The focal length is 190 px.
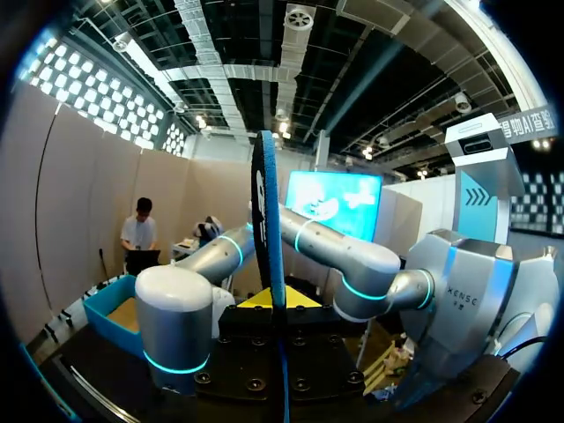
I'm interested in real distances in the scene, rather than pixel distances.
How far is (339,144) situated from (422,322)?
23.040 ft

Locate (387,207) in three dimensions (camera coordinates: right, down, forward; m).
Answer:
(1.420, -0.111, 2.197)

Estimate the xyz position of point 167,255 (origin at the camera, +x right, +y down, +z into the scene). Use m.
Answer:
(-1.703, 0.593, 2.407)

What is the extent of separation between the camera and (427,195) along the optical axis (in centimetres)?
250.8

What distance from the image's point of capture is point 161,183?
2.25 m

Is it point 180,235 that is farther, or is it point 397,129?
point 397,129

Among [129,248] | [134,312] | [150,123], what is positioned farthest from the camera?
[150,123]

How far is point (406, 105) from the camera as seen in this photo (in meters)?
3.54

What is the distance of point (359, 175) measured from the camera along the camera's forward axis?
1.64 m

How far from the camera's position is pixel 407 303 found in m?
0.37

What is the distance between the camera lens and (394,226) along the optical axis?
7.465 feet

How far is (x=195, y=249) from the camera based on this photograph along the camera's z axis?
79.52 inches

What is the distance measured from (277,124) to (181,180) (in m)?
4.94

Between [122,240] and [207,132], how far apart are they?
6612mm

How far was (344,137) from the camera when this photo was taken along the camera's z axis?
6.17m

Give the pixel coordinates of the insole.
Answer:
(269, 229)

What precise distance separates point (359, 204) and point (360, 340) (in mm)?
1613

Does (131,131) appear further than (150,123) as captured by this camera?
No
